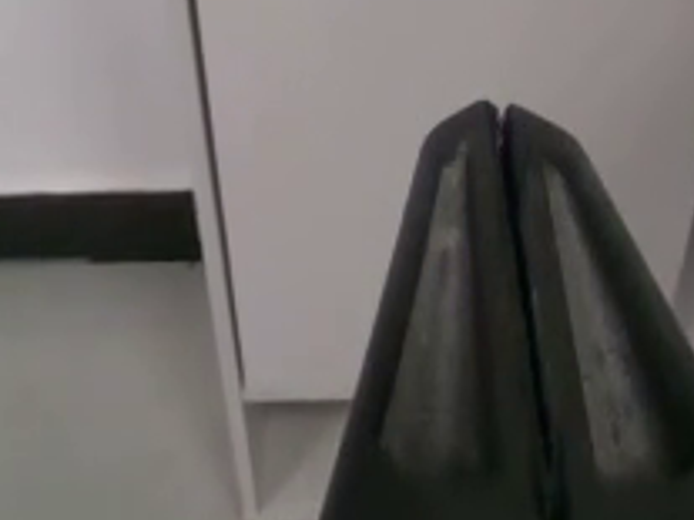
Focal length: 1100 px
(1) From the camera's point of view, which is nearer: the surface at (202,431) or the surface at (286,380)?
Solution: surface at (286,380)
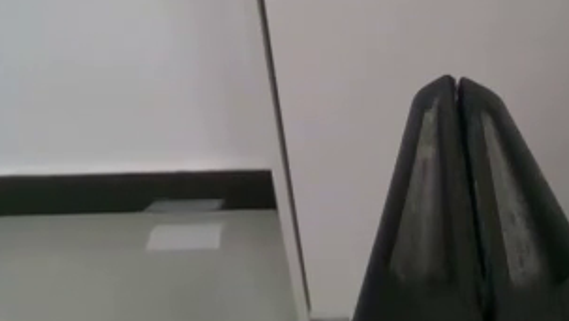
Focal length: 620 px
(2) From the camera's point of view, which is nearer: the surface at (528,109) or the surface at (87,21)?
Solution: surface at (528,109)
